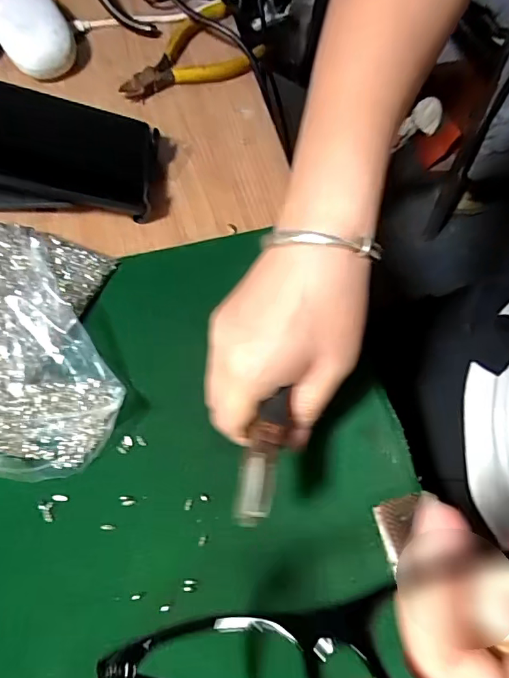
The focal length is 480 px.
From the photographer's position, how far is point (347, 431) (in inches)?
11.76

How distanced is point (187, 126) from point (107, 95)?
71 millimetres

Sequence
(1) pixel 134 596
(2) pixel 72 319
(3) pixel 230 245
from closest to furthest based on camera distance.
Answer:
(1) pixel 134 596 < (2) pixel 72 319 < (3) pixel 230 245

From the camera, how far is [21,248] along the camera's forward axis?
0.998ft

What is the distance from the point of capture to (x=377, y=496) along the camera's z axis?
0.929 feet

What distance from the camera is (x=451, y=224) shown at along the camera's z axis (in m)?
1.366

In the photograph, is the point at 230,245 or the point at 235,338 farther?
the point at 230,245

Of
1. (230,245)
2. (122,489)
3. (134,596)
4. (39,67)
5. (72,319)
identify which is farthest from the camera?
(39,67)

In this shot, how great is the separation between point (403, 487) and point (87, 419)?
19.1 centimetres

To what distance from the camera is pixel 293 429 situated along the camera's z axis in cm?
24.6

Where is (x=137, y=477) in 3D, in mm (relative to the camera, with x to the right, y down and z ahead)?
(-70, 83, 272)

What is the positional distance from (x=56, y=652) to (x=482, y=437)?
11.62 inches

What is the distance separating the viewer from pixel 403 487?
0.284 metres

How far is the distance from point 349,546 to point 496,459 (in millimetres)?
119

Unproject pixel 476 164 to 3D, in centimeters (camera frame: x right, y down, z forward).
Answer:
(43.9, -34.3, 110.0)

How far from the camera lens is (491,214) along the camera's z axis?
1388mm

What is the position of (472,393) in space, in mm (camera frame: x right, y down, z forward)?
(149, 41, 357)

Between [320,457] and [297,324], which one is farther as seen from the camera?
[320,457]

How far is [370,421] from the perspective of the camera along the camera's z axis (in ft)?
0.985

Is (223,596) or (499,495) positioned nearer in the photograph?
(223,596)

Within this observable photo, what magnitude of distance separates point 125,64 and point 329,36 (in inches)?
8.74

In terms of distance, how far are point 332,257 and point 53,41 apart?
0.319m

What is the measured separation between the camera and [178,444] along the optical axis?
11.18 inches
